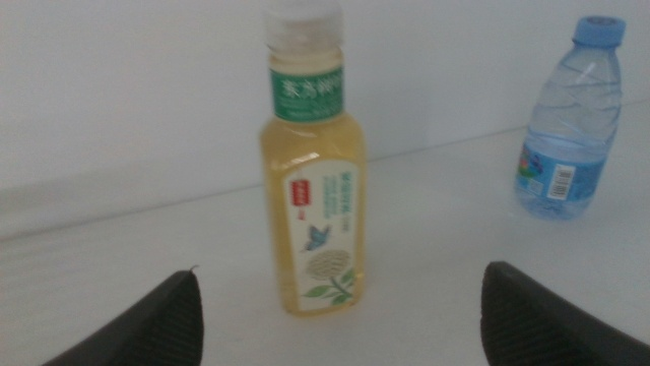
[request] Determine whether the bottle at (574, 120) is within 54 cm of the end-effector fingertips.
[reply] yes
